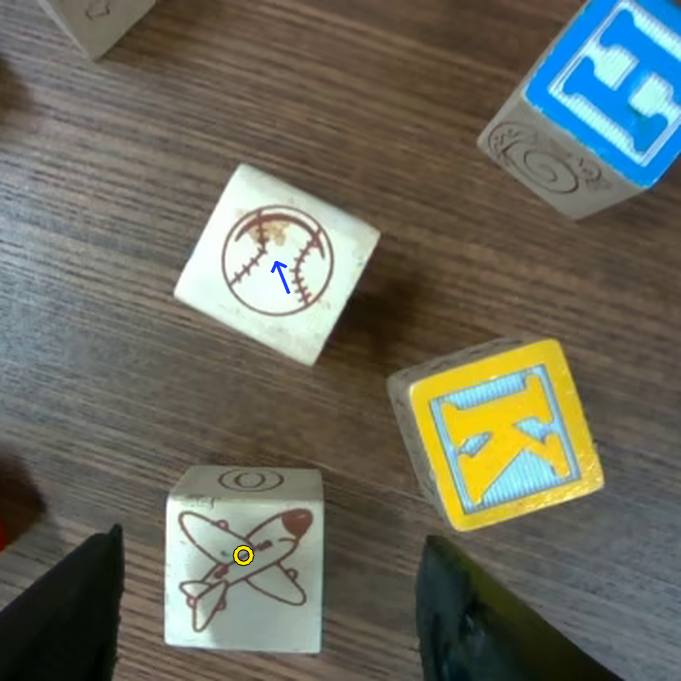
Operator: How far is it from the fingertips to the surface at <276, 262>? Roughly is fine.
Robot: The surface at <276, 262> is 2 in away.
